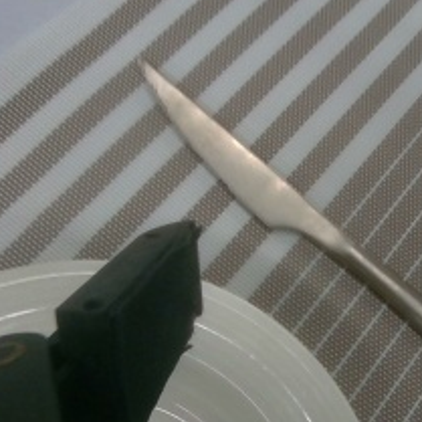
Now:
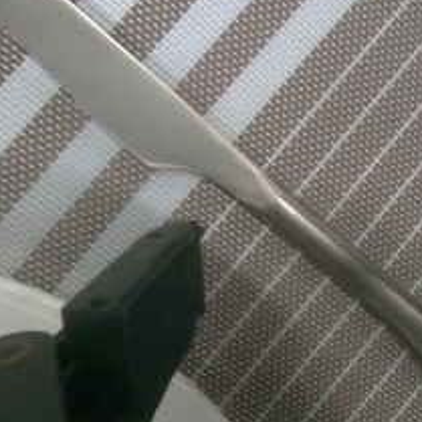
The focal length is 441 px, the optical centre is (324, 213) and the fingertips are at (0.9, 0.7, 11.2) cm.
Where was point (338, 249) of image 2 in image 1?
[391, 282]
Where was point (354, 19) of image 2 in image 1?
[393, 138]
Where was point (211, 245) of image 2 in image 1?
[306, 281]
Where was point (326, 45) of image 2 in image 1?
[376, 154]
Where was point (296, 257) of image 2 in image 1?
[363, 290]
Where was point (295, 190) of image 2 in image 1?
[361, 244]
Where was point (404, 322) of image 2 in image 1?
out of view
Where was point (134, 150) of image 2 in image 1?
[259, 217]
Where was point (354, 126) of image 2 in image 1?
[397, 202]
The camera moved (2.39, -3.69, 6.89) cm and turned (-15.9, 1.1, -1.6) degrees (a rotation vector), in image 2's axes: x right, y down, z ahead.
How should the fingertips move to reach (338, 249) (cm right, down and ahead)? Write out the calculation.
In image 1: (391, 282)
Lens distortion: small
Corrected for the turn = (391, 282) rotated by (15.9, -1.1, 1.6) degrees = (382, 161)
Disparity in y = 161 - 249 = -88 px
Pixels from centre = 161 - 213 = -52 px
Depth = (focal length × move down - pixels from centre × move ahead) / disparity = (441 × (-3.69) - (-52) × 6.89) / (-88) = (-1627.29 - (-358.28)) / (-88) = -1269.01 / (-88) = 14.4 cm
Right of the camera = (x - centre x) × depth / focal length = (338 - 324) × 14.4 / 441 = 0.5 cm
Down from the camera = (y - centre y) × depth / focal length = (249 - 213) × 14.4 / 441 = 1.2 cm
Offset = (right, down, depth) - fingertips = (0.5, 1.2, 14.4) - (0.9, 0.7, 11.2) = (-0.4, 0.5, 3.2) cm
Between the fingers? no
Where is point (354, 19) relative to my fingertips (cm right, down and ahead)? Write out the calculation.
In image 1: (393, 138)
Lens distortion: small
Corrected for the turn = (393, 138) rotated by (15.9, -1.1, 1.6) degrees = (394, 5)
Disparity in x = 394 - 354 = 40 px
Pixels from centre = 394 - 324 = 70 px
Depth = (focal length × move right - pixels from centre × move ahead) / disparity = (441 × 2.39 - 70 × 6.89) / 40 = (1053.99 - 482.3) / 40 = 571.69 / 40 = 14.3 cm
Right of the camera = (x - centre x) × depth / focal length = (354 - 324) × 14.3 / 441 = 1.0 cm
Down from the camera = (y - centre y) × depth / focal length = (19 - 213) × 14.3 / 441 = -6.3 cm
Offset = (right, down, depth) - fingertips = (1.0, -6.3, 14.3) - (0.9, 0.7, 11.2) = (0.1, -7.0, 3.1) cm
Between the fingers? no
